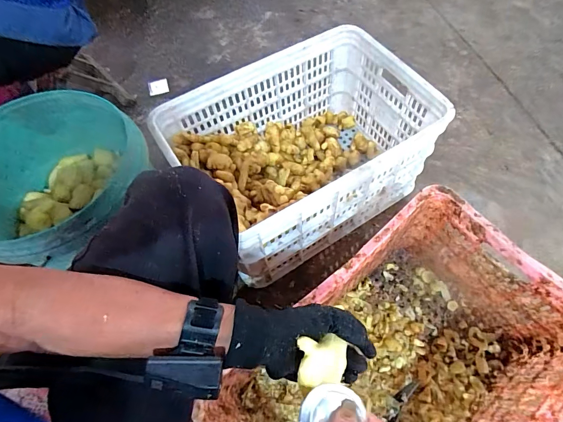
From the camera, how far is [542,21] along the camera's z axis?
3.798 feet

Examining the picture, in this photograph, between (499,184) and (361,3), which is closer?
(499,184)

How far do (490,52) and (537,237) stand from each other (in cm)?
69.4

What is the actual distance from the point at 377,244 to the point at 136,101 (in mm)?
897

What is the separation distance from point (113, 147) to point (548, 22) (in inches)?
58.72

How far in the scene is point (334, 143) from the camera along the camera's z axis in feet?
3.006

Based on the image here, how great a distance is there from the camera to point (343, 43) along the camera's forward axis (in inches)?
31.07

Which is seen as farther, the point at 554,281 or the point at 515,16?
the point at 515,16

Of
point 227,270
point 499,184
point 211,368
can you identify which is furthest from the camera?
point 499,184

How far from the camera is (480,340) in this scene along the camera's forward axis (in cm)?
67.0

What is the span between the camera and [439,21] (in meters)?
1.203

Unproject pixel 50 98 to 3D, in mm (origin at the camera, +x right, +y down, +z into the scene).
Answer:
(-405, -200, 634)

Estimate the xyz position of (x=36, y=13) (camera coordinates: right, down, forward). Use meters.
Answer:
(-0.487, -0.397, 0.722)

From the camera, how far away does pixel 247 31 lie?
1.226 metres

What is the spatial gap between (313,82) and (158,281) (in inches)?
25.86

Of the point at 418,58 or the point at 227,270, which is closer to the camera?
the point at 227,270

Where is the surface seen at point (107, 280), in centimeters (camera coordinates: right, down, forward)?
(-17.0, 6.8, 35.0)

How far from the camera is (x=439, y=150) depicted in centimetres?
92.4

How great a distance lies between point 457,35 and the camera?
1148 mm

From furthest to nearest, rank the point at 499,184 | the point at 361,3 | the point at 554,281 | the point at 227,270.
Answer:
the point at 361,3, the point at 499,184, the point at 554,281, the point at 227,270

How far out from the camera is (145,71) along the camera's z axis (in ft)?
3.827

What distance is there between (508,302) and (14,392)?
71.7cm

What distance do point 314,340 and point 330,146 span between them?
0.641 metres
